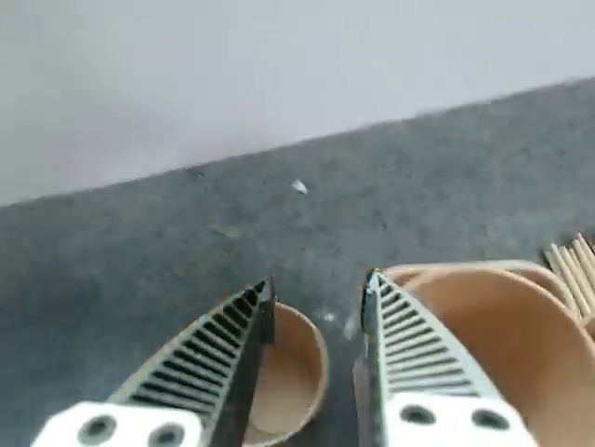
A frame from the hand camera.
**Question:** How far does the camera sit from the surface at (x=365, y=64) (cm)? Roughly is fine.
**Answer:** Approx. 34 centimeters

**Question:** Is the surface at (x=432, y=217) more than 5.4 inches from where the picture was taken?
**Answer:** Yes

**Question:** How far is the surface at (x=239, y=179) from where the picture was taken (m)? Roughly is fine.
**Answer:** Approx. 0.38 meters

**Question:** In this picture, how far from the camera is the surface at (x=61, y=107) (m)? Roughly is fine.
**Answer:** Approx. 0.32 meters

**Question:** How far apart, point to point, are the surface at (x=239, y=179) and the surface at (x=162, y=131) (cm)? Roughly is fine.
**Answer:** Approx. 8 centimeters

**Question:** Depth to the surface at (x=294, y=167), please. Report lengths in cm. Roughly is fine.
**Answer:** Approx. 38 centimeters

